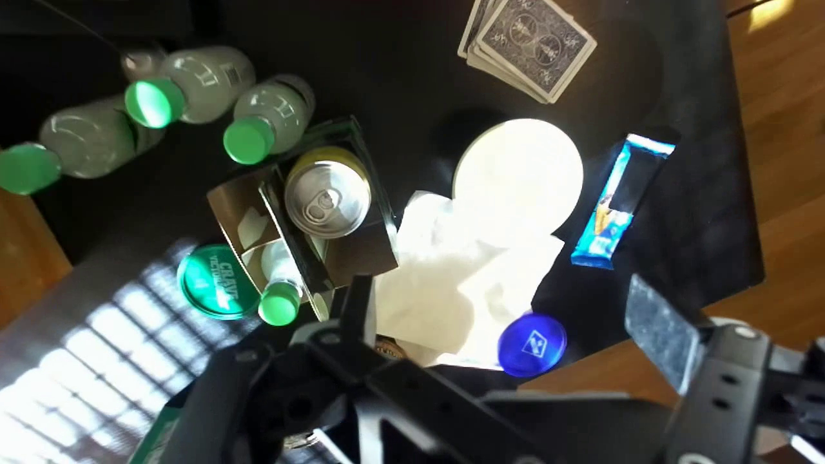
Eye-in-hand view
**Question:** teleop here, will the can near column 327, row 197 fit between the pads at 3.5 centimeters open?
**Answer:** No.

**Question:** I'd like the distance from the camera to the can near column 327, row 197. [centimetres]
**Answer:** Looks like 30.5 centimeters.

